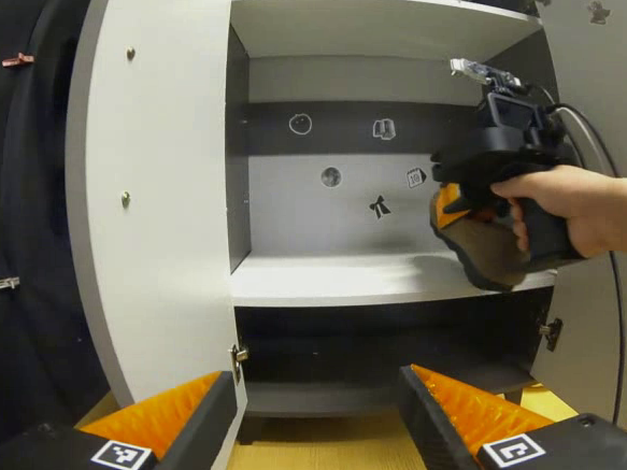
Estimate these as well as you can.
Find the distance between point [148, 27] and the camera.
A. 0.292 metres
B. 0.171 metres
B

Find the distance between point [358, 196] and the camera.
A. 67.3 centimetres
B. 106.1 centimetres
A

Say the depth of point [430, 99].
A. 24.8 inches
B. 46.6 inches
A

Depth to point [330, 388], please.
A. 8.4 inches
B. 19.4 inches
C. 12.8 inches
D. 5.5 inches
B

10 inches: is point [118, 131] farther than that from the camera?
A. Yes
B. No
B

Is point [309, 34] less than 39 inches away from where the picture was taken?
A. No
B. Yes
B

